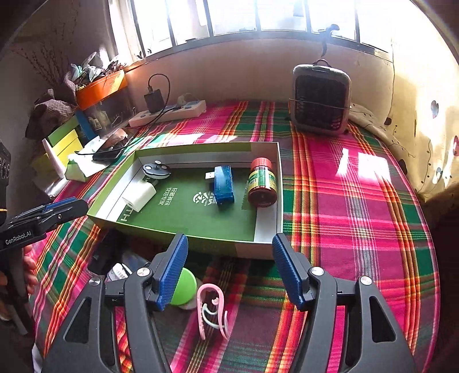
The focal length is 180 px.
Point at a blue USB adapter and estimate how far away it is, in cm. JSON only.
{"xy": [223, 184], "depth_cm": 21.3}
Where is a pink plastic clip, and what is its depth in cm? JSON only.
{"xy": [212, 310], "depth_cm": 12.9}
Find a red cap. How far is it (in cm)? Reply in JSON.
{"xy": [261, 163], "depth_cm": 20.6}
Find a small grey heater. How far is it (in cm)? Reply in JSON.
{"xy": [320, 99], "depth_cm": 25.4}
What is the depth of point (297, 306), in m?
0.064
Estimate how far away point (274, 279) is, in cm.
14.3
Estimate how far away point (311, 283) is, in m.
0.070
